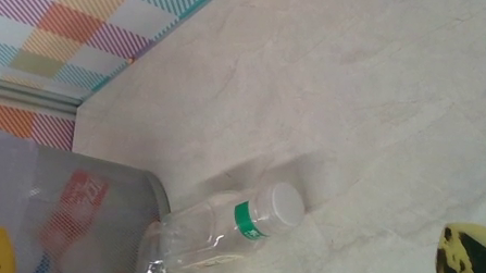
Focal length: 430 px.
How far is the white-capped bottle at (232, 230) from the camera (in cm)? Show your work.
True size ≈ 6.1 cm
Endpoints: (223, 193), (240, 257)
Apparent size = √((240 − 223)² + (257 − 193)²) = 66 px
Depth = focal length × true size ÷ apparent size = 430 × 6.1 ÷ 66 = 39.7 cm
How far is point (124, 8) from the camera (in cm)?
67.6
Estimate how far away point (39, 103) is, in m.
0.935
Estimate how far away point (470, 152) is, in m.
0.285
